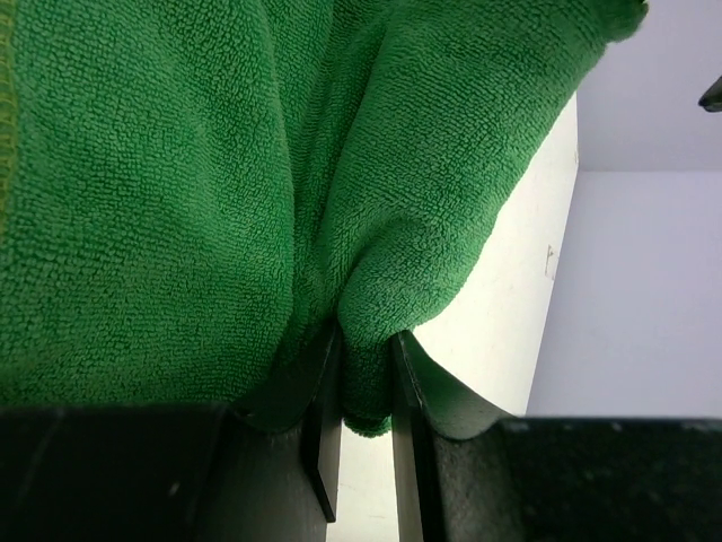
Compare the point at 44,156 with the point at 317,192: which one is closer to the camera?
The point at 44,156, I think.

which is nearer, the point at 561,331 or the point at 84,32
The point at 84,32 is closer.

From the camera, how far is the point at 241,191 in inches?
Around 4.4 inches.

